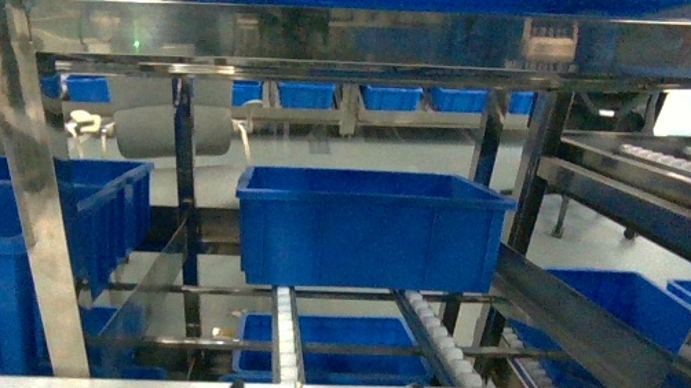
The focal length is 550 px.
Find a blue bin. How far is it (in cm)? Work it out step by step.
Location: (303, 251)
Edges: (241, 224), (498, 234)
Size in the image = sqrt((498 - 241)^2 + (234 - 224)^2) = 257 px
True size: about 44.1 cm
Distance from the camera = focal length * true size / size in the image = 550 * 44.1 / 257 = 94.4 cm
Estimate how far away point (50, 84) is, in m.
0.428
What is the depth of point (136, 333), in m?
0.799
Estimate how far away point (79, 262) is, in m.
0.510
